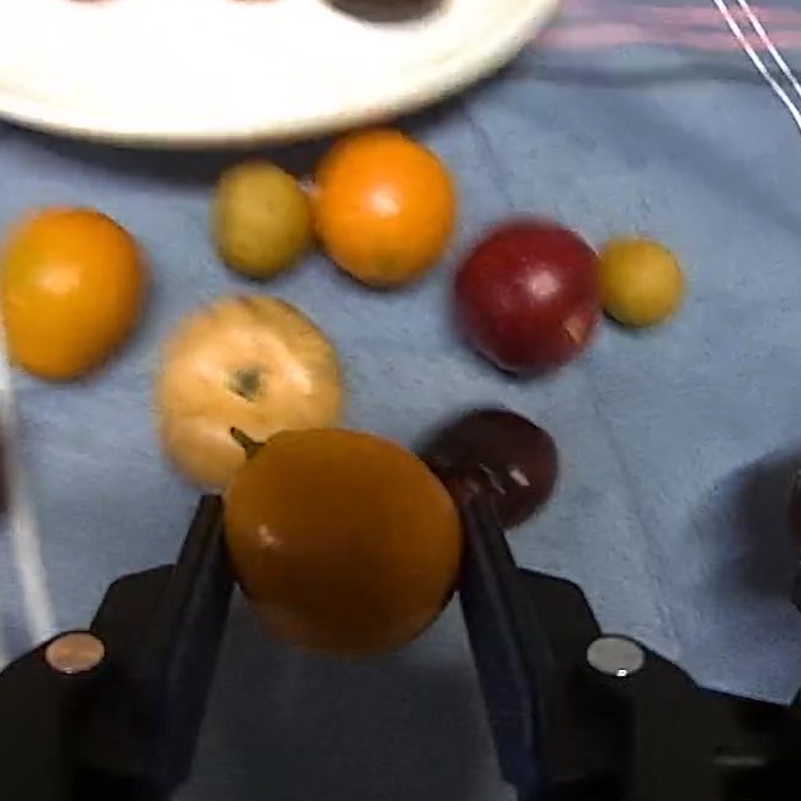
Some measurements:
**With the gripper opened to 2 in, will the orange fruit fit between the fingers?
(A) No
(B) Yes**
(B)

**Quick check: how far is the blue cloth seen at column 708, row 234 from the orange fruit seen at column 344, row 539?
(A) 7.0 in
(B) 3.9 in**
(A)

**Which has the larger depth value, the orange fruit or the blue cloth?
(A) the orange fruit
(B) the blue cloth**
(B)

